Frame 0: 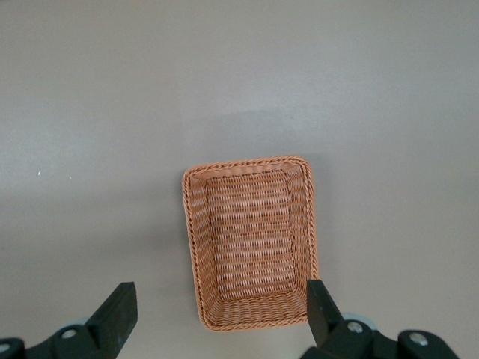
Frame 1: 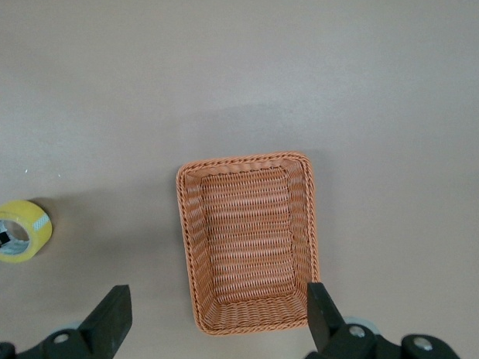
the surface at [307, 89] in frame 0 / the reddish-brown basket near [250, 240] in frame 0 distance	0.33 m.
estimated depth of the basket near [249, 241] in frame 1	0.60 m.
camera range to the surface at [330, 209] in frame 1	0.60 m.
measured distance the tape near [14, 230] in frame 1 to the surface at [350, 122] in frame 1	0.70 m.
